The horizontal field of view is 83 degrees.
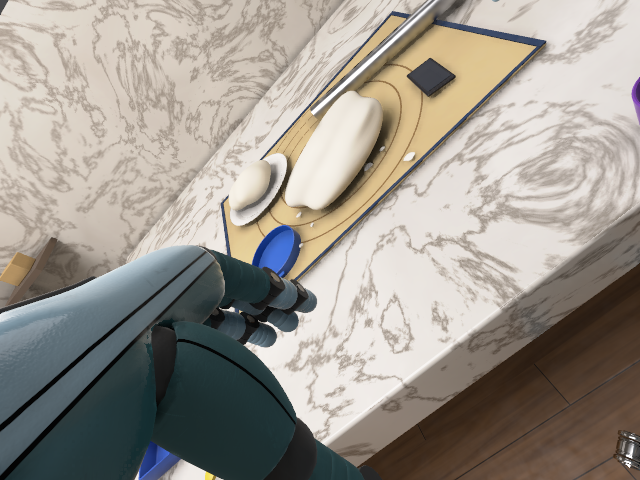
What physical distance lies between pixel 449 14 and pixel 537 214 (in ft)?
2.445

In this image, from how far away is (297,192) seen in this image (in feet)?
3.115

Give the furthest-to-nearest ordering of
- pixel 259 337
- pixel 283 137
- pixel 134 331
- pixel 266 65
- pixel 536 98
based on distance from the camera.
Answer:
pixel 266 65 > pixel 283 137 > pixel 536 98 > pixel 259 337 > pixel 134 331

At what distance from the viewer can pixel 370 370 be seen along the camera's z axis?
0.642 m

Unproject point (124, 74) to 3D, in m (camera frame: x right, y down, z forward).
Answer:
(-0.875, -0.741, 1.624)

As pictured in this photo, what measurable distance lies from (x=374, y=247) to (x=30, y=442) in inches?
29.53

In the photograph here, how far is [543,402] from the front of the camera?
1.074m

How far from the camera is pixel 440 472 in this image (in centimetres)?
117.0

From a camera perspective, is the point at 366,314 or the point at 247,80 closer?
the point at 366,314

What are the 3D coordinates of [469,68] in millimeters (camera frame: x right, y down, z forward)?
(344, -394, 834)

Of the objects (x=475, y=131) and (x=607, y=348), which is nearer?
(x=475, y=131)

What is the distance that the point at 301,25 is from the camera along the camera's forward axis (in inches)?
67.25

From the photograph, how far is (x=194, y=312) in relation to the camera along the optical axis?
0.304 feet

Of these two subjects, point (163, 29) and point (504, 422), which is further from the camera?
point (163, 29)

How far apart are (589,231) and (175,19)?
68.04 inches

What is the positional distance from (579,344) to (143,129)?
1.973 m

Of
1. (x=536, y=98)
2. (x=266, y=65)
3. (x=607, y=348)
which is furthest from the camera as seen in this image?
(x=266, y=65)

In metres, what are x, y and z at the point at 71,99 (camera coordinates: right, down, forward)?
(-1.112, -0.629, 1.623)

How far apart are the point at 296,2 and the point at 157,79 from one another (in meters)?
0.727

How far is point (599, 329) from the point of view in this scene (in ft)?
3.499

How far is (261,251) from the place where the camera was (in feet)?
3.482

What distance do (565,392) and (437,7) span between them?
45.14 inches

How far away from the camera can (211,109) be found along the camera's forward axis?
1.810 metres
